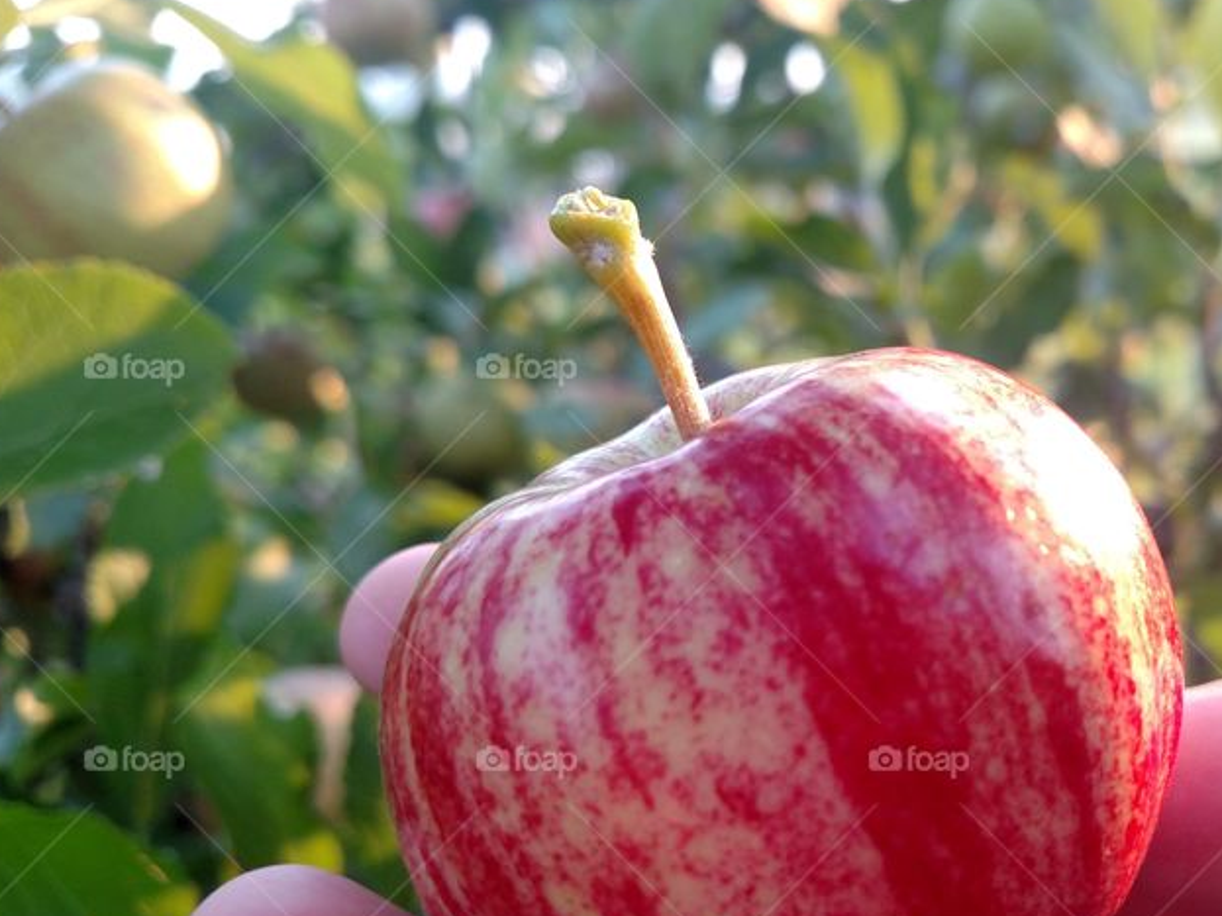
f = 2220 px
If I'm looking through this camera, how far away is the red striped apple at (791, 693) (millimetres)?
151 millimetres

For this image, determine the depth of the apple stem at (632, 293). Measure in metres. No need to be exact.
0.17 metres

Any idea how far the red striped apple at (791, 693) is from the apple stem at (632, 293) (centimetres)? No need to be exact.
3 centimetres

